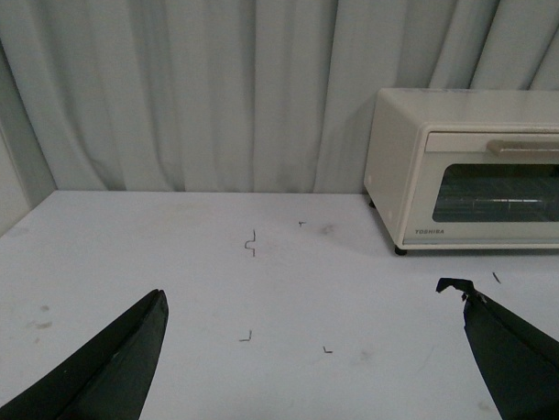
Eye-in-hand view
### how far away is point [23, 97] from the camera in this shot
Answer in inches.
22.8 inches from the camera.

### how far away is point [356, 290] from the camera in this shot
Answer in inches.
18.8 inches from the camera.

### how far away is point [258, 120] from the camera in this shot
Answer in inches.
24.0 inches from the camera.

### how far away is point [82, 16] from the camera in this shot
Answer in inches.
20.8 inches from the camera.

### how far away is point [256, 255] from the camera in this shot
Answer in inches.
21.1 inches from the camera.

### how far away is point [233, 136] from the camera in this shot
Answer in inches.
24.7 inches from the camera.

